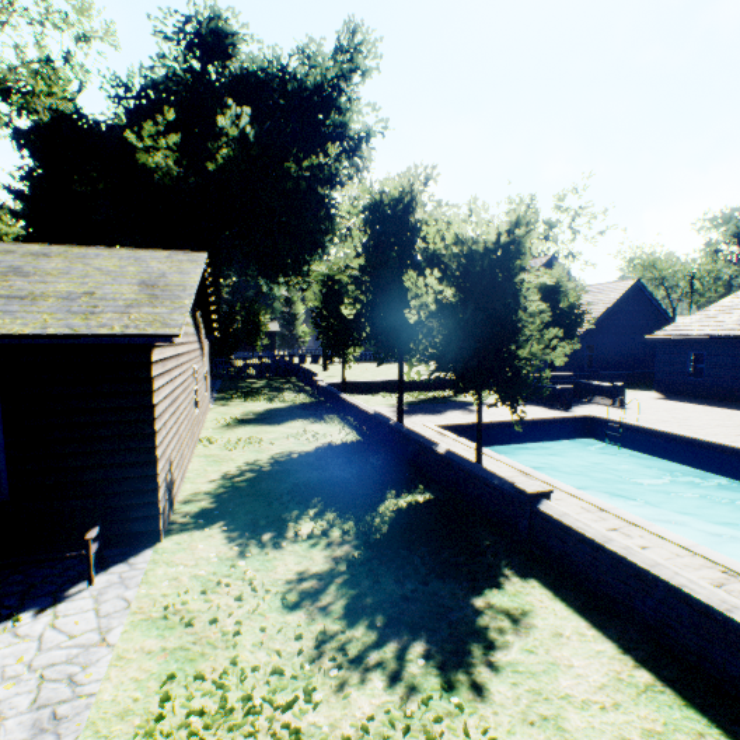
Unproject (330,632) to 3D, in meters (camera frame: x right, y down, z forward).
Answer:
(-0.47, 3.08, 5.17)

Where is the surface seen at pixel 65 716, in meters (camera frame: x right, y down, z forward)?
(-2.78, 3.17, 4.06)

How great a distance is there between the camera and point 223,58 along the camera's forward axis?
43.6 metres

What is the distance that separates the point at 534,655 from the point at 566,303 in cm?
2475

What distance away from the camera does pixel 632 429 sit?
17215mm

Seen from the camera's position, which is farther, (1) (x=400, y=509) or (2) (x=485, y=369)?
(2) (x=485, y=369)

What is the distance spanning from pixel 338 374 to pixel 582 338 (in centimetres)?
2036

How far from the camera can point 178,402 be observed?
406 inches

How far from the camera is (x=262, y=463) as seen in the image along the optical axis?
12.3 meters

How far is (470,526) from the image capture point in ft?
26.5

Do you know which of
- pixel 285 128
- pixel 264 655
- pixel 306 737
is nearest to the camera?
pixel 306 737

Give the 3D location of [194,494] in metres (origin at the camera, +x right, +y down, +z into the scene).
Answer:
(-3.88, 2.75, 9.90)

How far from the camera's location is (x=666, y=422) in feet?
57.8

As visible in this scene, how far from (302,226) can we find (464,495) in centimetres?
3289

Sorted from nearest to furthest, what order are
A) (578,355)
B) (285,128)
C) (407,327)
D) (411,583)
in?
(411,583), (407,327), (578,355), (285,128)

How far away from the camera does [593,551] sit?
19.2 feet

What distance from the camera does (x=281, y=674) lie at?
14.8ft

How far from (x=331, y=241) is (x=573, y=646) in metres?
42.0

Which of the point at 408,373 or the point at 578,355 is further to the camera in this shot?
the point at 578,355

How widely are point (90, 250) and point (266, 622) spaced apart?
10371 millimetres

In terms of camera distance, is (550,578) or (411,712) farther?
(550,578)

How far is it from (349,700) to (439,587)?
7.26ft

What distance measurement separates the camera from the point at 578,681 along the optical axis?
4367 mm
